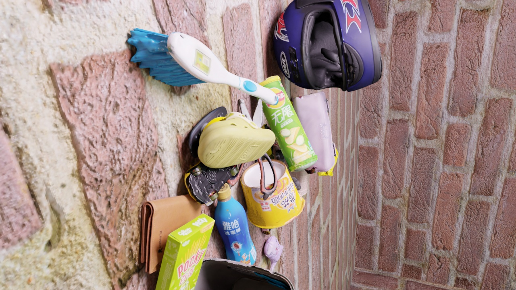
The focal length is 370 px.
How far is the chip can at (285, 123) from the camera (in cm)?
85.1
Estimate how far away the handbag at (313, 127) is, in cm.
95.3
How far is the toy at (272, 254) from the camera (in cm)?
105.1
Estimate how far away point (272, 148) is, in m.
0.913
